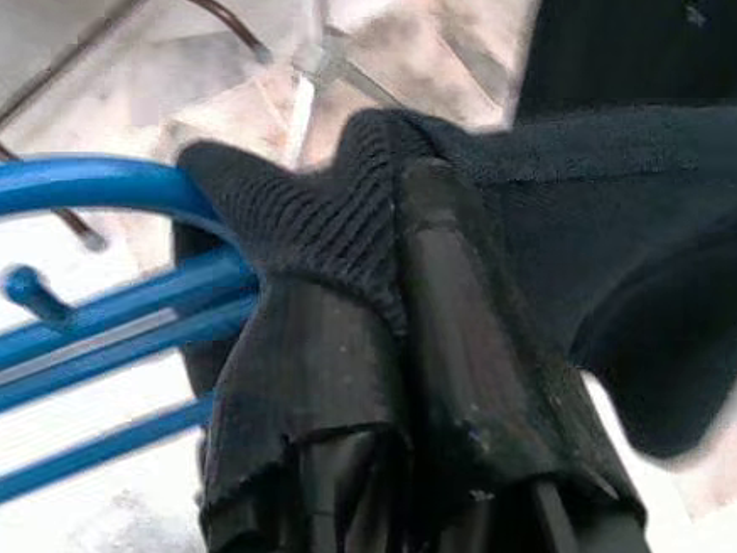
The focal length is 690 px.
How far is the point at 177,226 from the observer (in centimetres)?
12.8

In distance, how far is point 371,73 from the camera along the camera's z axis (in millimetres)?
1156

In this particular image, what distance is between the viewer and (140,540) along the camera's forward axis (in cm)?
79.4

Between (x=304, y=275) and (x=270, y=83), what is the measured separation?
3.751 feet

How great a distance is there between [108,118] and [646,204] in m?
1.120

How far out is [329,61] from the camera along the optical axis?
31.32 inches

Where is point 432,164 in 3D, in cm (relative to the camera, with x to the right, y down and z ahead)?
(0.8, -1.4, 8.4)

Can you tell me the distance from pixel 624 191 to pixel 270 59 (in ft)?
3.743

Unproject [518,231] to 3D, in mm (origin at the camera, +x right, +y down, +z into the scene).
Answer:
(25, -7, 114)

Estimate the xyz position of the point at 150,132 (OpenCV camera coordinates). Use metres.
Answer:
(-0.357, -0.236, 1.086)

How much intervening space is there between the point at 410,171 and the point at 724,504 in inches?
34.88

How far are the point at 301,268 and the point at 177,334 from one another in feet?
0.266

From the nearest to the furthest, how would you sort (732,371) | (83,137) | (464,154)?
(464,154) < (732,371) < (83,137)

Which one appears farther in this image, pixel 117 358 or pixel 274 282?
pixel 117 358

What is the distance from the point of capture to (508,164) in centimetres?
10.7

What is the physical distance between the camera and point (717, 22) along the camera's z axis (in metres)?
0.473

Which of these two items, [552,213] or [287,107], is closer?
[552,213]

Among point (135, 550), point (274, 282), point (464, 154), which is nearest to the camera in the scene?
point (274, 282)

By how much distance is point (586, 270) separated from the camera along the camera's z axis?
0.126m

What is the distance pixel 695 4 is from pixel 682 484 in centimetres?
57.3

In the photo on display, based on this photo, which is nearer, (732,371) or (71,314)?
(71,314)

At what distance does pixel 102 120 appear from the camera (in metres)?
1.099

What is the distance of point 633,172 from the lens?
118 millimetres
